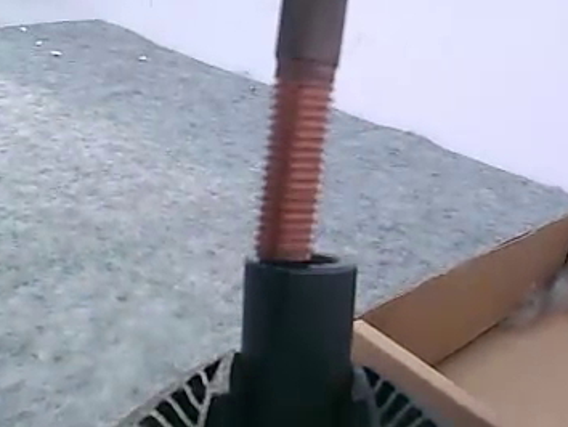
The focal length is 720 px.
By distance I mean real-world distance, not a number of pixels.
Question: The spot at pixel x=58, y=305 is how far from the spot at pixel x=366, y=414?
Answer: 20.1 centimetres

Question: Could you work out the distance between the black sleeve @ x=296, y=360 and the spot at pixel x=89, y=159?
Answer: 32.5 centimetres

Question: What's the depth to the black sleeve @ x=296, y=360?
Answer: 11.1 centimetres

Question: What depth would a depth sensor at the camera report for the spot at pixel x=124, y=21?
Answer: 68.9 centimetres

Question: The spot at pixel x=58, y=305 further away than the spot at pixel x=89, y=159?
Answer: no

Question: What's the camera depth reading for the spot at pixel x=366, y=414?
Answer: 10.7 centimetres

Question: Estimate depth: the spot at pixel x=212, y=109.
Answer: 51.7 centimetres

